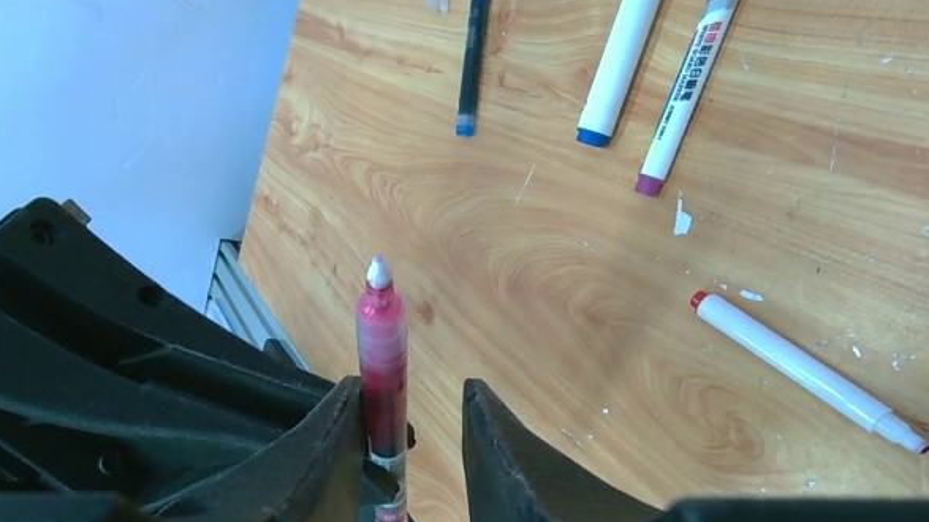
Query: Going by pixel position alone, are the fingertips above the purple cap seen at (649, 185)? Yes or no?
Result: no
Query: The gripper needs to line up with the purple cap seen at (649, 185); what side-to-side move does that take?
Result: right by 10.1cm
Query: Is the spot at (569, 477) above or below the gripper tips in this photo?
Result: below
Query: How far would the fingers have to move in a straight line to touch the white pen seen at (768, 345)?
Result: 13.9cm
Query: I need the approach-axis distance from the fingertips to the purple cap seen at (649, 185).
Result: 11.9cm
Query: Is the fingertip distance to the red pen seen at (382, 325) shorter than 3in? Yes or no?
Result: yes
